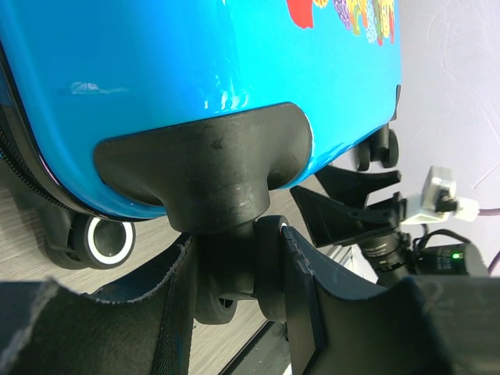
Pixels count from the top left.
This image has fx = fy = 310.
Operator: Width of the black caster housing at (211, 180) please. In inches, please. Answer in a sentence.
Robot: To grasp the black caster housing at (211, 180), the gripper must open about 1.6 inches.
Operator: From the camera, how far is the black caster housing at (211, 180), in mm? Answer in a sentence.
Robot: The z-distance from the camera to the black caster housing at (211, 180) is 110 millimeters.
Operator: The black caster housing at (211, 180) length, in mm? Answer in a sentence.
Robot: The actual length of the black caster housing at (211, 180) is close to 85 millimeters.
